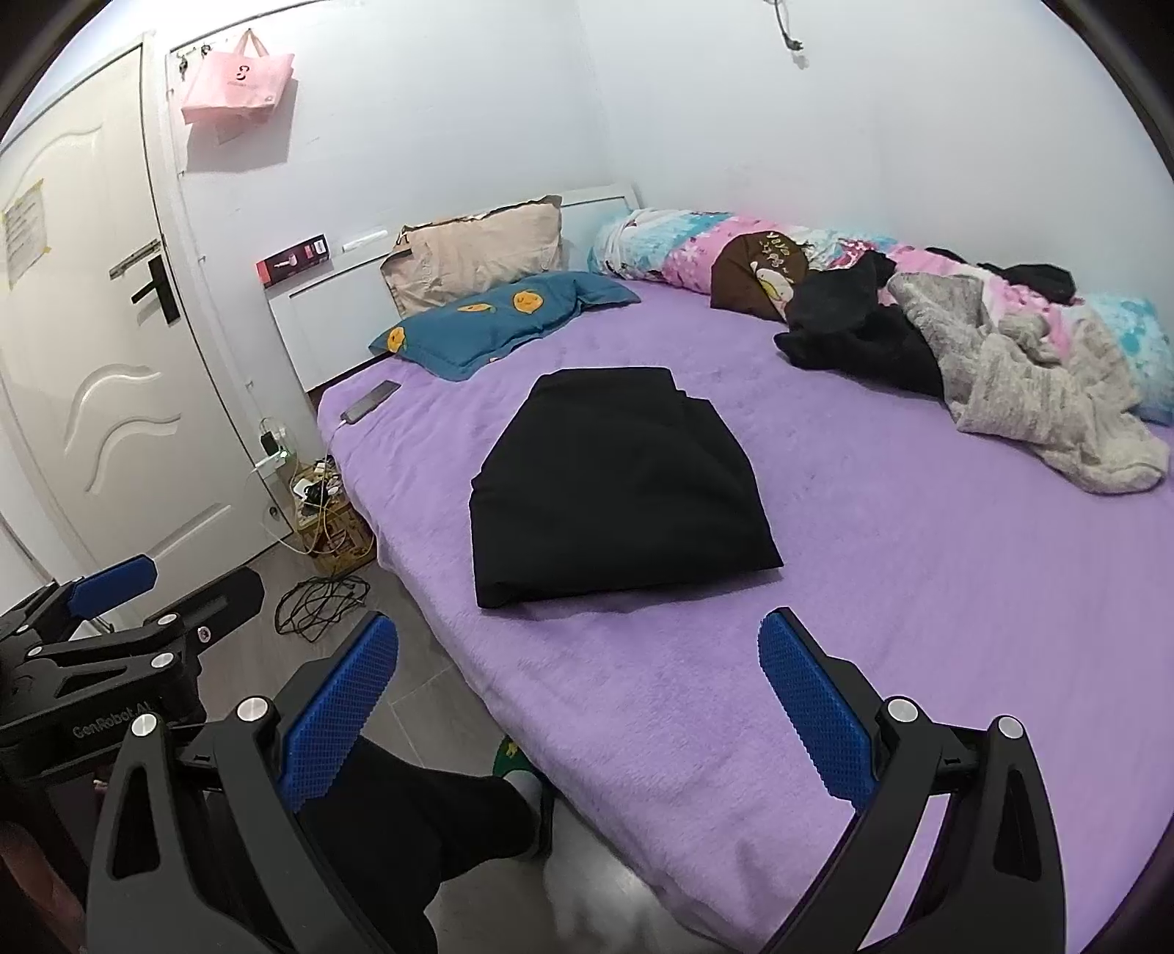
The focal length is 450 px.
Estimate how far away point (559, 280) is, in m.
1.224
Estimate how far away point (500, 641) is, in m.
0.444
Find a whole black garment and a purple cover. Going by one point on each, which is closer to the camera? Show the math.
Whole black garment: pixel (617, 481), depth ~ 45.4 cm
Purple cover: pixel (703, 803), depth ~ 26.8 cm
Comparison: 26.8 < 45.4
Closer: purple cover
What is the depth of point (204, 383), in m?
1.025
